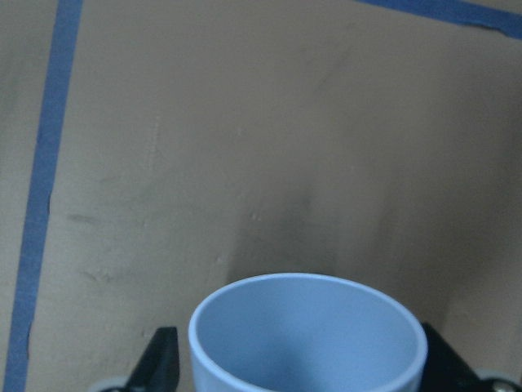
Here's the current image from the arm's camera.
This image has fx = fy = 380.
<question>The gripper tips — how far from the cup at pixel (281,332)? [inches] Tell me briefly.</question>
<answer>Measured from the fingertips, the cup at pixel (281,332) is 0.2 inches away.</answer>
